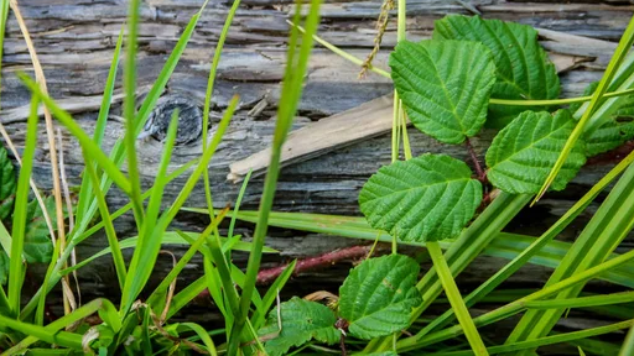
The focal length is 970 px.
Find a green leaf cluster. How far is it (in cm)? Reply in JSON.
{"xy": [461, 114], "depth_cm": 50.0}
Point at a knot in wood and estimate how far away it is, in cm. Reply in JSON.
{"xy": [165, 118], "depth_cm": 52.1}
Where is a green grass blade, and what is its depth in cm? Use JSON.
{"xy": [493, 249], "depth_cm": 50.4}
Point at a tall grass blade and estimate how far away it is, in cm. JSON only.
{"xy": [280, 139], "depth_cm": 34.5}
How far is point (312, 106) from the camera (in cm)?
53.3
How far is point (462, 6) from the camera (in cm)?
55.5
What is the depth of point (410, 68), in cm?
50.3
